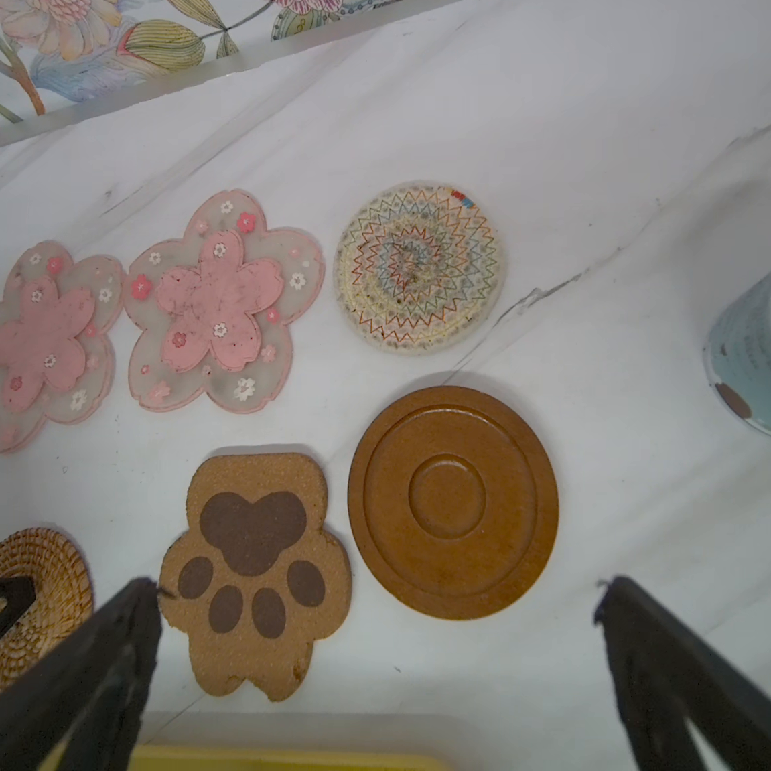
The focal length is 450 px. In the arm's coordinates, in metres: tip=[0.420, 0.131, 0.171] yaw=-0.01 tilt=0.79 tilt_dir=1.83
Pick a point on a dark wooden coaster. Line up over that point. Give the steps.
Dark wooden coaster: pixel (453, 487)
Going straight down, the gripper lands at: (445, 536)
Gap right in the picture ≈ 0.005 m
Gap up in the picture ≈ 0.023 m
Picture right, in the arm's axes = (cos(yaw), sin(yaw)) = (cos(-0.01), sin(-0.01)) = (1.000, -0.010)
Picture up, in the arm's axes = (-sin(yaw), cos(yaw)) = (0.010, 1.000)
Move = gap right * picture right + gap up * picture up = 0.005 * (1.000, -0.010) + 0.023 * (0.010, 1.000) = (0.005, 0.023) m
Goal = tip + move = (0.420, 0.131) + (0.005, 0.023) = (0.425, 0.154) m
Length of the move = sqrt(0.005^2 + 0.023^2) = 0.024 m
Lined up before moving (within 0.02 m)? 0.024 >= 0.02, so no
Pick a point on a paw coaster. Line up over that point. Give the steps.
Paw coaster: pixel (256, 577)
Going straight down, the gripper lands at: (445, 536)
Gap right in the picture ≈ -0.108 m
Gap up in the picture ≈ -0.022 m
Picture right, in the arm's axes = (cos(yaw), sin(yaw)) = (cos(-0.01), sin(-0.01)) = (1.000, -0.010)
Picture up, in the arm's axes = (-sin(yaw), cos(yaw)) = (0.010, 1.000)
Move = gap right * picture right + gap up * picture up = -0.108 * (1.000, -0.010) + (-0.022) * (0.010, 1.000) = (-0.108, -0.021) m
Goal = tip + move = (0.420, 0.131) + (-0.108, -0.021) = (0.312, 0.110) m
Length of the move = sqrt((-0.108)^2 + (-0.021)^2) = 0.110 m
Lined up before moving (within 0.02 m)? 0.110 >= 0.02, so no
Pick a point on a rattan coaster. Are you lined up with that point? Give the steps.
Rattan coaster: pixel (37, 554)
Going straight down, the gripper lands at: (445, 536)
Gap right in the picture ≈ -0.267 m
Gap up in the picture ≈ -0.016 m
Picture right, in the arm's axes = (cos(yaw), sin(yaw)) = (cos(-0.01), sin(-0.01)) = (1.000, -0.010)
Picture up, in the arm's axes = (-sin(yaw), cos(yaw)) = (0.010, 1.000)
Move = gap right * picture right + gap up * picture up = -0.267 * (1.000, -0.010) + (-0.016) * (0.010, 1.000) = (-0.267, -0.013) m
Goal = tip + move = (0.420, 0.131) + (-0.267, -0.013) = (0.153, 0.118) m
Length of the move = sqrt((-0.267)^2 + (-0.013)^2) = 0.267 m
Lined up (within 0.02 m)? 0.267 >= 0.02, so no
